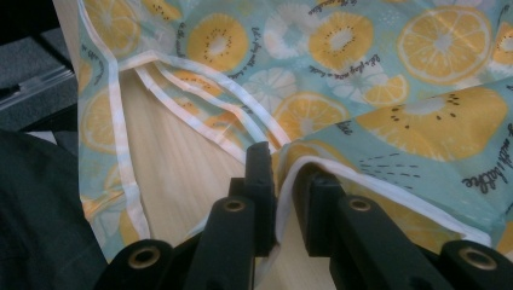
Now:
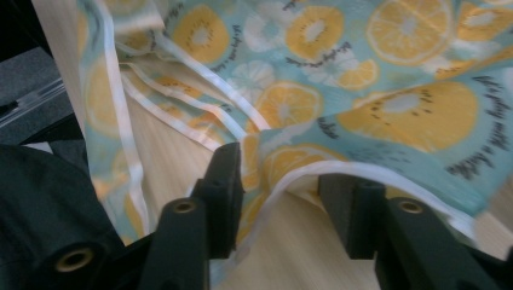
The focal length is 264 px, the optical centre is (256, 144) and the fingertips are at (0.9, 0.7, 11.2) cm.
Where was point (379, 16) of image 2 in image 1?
[412, 29]
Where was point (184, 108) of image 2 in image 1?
[202, 105]
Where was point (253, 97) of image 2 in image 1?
[271, 105]
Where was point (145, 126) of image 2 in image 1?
[158, 123]
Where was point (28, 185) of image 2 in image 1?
[28, 176]
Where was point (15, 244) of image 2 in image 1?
[10, 239]
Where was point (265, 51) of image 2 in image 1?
[287, 58]
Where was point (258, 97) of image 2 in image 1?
[277, 106]
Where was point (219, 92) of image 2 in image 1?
[236, 96]
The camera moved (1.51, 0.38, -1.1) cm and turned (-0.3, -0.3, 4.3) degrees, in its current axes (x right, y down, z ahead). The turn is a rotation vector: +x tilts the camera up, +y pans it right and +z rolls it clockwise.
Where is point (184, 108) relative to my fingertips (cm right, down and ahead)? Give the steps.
Same point in image 1: (202, 105)
Lens distortion: small
Without the rotation = (202, 105) rotated by (0.3, 0.3, -4.3) degrees = (201, 108)
Disparity in x = 201 - 184 = 17 px
Pixels from centre = 201 - 256 = -55 px
Depth = (focal length * move right - pixels from centre * move ahead) / disparity = (264 * 1.51 - (-55) * (-1.1)) / 17 = (398.64 - 60.5) / 17 = 338.14 / 17 = 19.9 cm
Right of the camera = (x - centre x) * depth / focal length = (184 - 256) * 19.9 / 264 = -5.4 cm
Down from the camera = (y - centre y) * depth / focal length = (108 - 144) * 19.9 / 264 = -2.7 cm
Offset = (right, down, depth) - fingertips = (-5.4, -2.7, 19.9) - (0.9, 0.7, 11.2) = (-6.3, -3.4, 8.7) cm
Would closing now pinch that exact spot? no
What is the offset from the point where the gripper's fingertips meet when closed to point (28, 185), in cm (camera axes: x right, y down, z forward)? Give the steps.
Same point in image 1: (28, 176)
Lens distortion: small
Without the rotation = (28, 176) rotated by (0.3, 0.3, -4.3) degrees = (34, 191)
Disparity in x = 34 - 28 = 6 px, too small to triangulate
Estimated depth ~ 23.6 cm
Right of the camera ~ -20.6 cm
Down from the camera ~ 3.7 cm
Offset = (right, down, depth) - fingertips = (-20.6, 3.7, 23.6) - (0.9, 0.7, 11.2) = (-21.5, 3.0, 12.4) cm
Would closing now pinch that exact spot? no
